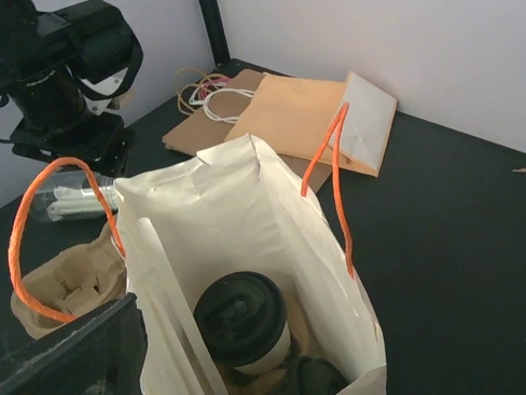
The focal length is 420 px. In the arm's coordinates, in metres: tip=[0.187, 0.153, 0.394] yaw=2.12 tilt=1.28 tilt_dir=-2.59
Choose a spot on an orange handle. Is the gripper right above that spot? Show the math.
Orange handle: pixel (18, 227)
Where the gripper would land: below the image
Offset right in the image ≈ -0.139 m
Offset up in the image ≈ 0.066 m
Image right, in the arm's axes = (cos(yaw), sin(yaw)) = (cos(2.12), sin(2.12)) = (-0.522, 0.853)
Image up, in the arm's axes = (-sin(yaw), cos(yaw)) = (-0.853, -0.522)
Move = offset right × image right + offset up × image up = -0.139 × (-0.522, 0.853) + 0.066 × (-0.853, -0.522) = (0.016, -0.153) m
New position = tip + move = (0.187, 0.153) + (0.016, -0.153) = (0.203, 0.000) m
Distance to move = √(0.016² + (-0.153)²) = 0.154 m
Lined up (within 0.02 m)? 0.154 ≥ 0.02, so no
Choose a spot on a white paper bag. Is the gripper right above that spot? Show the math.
White paper bag: pixel (217, 214)
Where the gripper would land: below the image
Offset right in the image ≈ -0.112 m
Offset up in the image ≈ 0.200 m
Image right, in the arm's axes = (cos(yaw), sin(yaw)) = (cos(2.12), sin(2.12)) = (-0.522, 0.853)
Image up, in the arm's axes = (-sin(yaw), cos(yaw)) = (-0.853, -0.522)
Move = offset right × image right + offset up × image up = -0.112 × (-0.522, 0.853) + 0.200 × (-0.853, -0.522) = (-0.112, -0.200) m
New position = tip + move = (0.187, 0.153) + (-0.112, -0.200) = (0.075, -0.047) m
Distance to move = √((-0.112)² + (-0.200)²) = 0.229 m
Lined up (within 0.02 m)? 0.229 ≥ 0.02, so no
